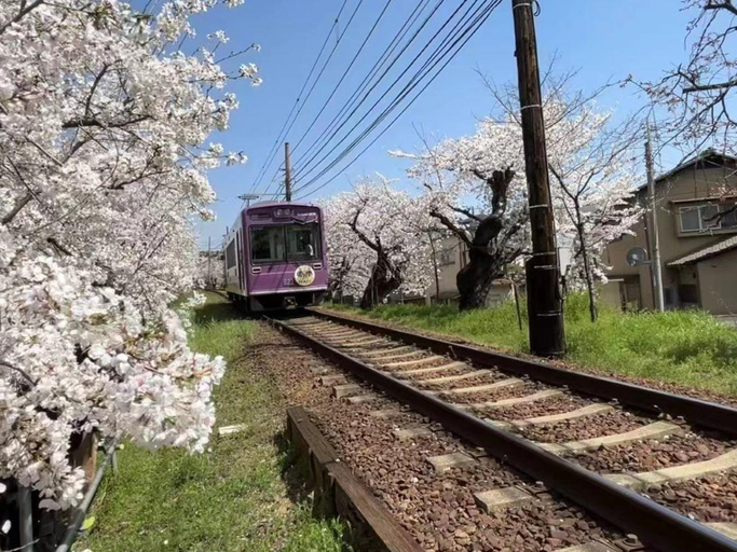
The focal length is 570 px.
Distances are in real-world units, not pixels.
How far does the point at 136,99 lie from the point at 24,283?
2.94 meters

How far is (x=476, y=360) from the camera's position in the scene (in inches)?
277

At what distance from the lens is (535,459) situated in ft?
11.0

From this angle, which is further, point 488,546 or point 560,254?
point 560,254

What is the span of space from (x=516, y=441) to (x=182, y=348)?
2.27 m

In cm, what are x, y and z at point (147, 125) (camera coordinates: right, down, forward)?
(-195, -133, 509)

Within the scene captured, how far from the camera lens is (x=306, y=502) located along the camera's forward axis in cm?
362

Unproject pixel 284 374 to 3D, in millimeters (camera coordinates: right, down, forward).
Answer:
(-1134, 1336, 7747)

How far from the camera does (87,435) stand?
11.3 feet

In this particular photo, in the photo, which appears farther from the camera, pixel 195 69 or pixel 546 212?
pixel 546 212

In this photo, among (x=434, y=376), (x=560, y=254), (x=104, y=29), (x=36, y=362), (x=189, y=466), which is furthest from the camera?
(x=560, y=254)

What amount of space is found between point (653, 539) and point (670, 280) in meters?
29.0

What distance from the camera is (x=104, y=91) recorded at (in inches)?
204

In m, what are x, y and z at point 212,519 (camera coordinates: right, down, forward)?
(-0.99, 1.55, 3.66)

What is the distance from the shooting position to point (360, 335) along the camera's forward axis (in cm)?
1117

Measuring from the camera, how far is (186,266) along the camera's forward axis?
2255 centimetres

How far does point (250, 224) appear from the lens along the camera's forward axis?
52.1 feet

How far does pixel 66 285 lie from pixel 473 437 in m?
2.93

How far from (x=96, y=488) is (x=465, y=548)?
2987mm

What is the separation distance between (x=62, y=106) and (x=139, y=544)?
305cm

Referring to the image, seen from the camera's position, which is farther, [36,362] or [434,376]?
[434,376]

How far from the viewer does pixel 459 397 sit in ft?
17.5

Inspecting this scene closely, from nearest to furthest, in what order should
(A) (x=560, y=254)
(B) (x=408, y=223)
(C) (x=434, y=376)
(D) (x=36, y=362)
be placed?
(D) (x=36, y=362) → (C) (x=434, y=376) → (A) (x=560, y=254) → (B) (x=408, y=223)
